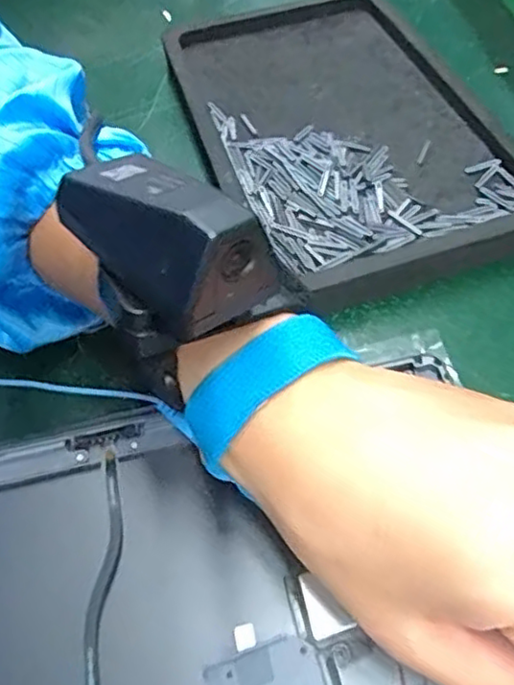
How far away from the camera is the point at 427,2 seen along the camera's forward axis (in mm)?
447

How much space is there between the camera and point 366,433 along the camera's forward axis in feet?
0.565

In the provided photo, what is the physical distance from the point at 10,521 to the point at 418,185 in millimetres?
234

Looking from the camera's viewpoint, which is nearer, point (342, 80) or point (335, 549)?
point (335, 549)

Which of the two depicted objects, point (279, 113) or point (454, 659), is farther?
point (279, 113)

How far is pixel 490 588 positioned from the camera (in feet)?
0.453

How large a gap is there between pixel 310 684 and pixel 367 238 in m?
0.184

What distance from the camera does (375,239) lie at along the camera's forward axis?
296 millimetres

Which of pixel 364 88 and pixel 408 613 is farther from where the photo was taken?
pixel 364 88

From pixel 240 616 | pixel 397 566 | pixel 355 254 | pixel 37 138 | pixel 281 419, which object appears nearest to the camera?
pixel 397 566

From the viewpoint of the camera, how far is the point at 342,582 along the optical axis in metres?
0.171

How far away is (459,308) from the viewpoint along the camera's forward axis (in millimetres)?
291

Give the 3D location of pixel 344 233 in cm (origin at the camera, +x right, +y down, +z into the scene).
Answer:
(4.2, -5.3, 30.1)

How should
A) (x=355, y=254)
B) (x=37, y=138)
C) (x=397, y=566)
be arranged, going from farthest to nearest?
(x=355, y=254), (x=37, y=138), (x=397, y=566)

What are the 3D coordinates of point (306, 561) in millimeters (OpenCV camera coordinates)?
(14, 59, 183)

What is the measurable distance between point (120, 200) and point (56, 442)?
0.104m

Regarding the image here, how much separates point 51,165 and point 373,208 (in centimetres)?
15.3

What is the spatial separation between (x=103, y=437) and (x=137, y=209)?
4.05 inches

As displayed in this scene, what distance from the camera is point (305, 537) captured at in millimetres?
175

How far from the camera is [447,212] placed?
30.4 centimetres

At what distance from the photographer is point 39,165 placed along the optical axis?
0.759 ft

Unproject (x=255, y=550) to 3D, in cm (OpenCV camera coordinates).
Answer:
(0.0, 6.6, 21.7)

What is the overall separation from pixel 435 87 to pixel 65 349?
10.08 inches
